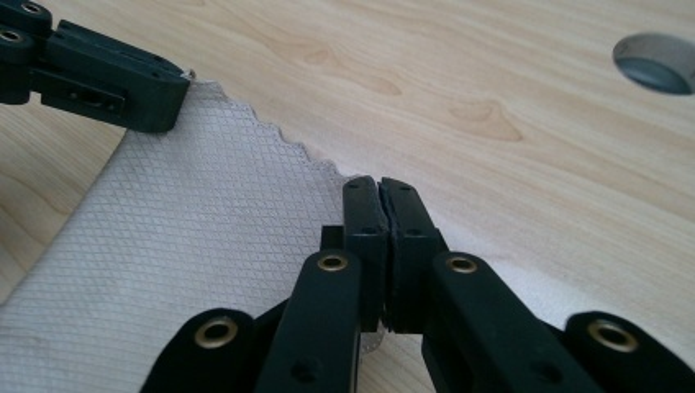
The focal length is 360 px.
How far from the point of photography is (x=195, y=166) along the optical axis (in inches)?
5.54

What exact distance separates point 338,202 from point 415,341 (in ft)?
0.20

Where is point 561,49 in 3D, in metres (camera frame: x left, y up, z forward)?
(-0.125, 0.085, 0.205)

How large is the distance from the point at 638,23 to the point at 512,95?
101 millimetres

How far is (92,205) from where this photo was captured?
0.13m

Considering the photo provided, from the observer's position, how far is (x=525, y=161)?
17.0 centimetres

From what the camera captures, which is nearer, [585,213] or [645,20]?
[585,213]

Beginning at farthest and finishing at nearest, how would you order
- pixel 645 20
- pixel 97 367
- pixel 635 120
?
1. pixel 645 20
2. pixel 635 120
3. pixel 97 367

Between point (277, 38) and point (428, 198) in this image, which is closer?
point (428, 198)

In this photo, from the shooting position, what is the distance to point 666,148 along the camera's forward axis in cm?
16.8

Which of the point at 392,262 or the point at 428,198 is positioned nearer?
the point at 392,262

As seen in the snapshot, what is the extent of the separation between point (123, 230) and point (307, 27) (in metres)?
0.17

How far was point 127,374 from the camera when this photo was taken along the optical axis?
11.2 centimetres

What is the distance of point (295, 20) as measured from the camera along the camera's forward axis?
0.24m

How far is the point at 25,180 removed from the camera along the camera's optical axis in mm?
186

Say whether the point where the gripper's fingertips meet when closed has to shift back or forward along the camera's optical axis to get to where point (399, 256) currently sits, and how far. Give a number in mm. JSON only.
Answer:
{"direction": "back", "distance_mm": 37}

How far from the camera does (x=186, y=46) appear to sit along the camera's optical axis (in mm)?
231

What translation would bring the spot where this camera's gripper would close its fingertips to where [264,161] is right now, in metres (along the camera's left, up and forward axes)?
(0.039, 0.019, 0.019)

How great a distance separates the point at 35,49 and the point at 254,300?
0.332 ft

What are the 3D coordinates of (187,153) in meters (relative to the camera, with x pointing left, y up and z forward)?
(0.063, 0.017, 0.140)

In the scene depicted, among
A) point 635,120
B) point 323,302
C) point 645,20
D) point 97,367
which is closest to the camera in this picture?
point 323,302

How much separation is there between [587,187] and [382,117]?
0.335 ft

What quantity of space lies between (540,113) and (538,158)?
0.03 metres

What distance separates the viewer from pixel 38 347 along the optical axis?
116 mm

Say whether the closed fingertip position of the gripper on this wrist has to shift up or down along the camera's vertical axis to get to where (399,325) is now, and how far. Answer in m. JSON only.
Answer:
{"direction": "down", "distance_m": 0.022}

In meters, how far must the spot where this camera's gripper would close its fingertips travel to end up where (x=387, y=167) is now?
0.07

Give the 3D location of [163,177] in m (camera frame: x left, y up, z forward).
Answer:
(0.070, 0.007, 0.134)
